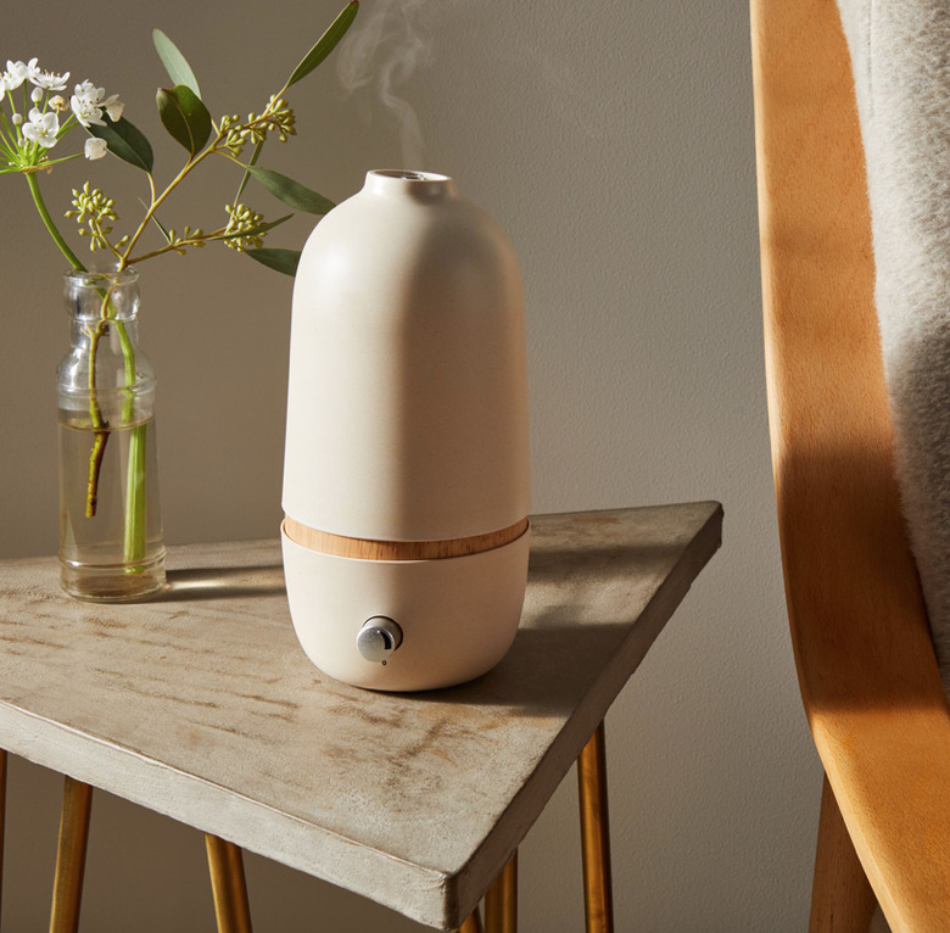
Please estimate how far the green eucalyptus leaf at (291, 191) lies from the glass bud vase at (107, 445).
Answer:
5.6 inches
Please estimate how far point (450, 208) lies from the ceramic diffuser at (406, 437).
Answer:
3.4 inches
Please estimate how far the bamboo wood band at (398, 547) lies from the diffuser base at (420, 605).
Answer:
1.0 inches
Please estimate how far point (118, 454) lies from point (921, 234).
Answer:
14.4 inches
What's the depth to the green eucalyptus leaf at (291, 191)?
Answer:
30.4 inches
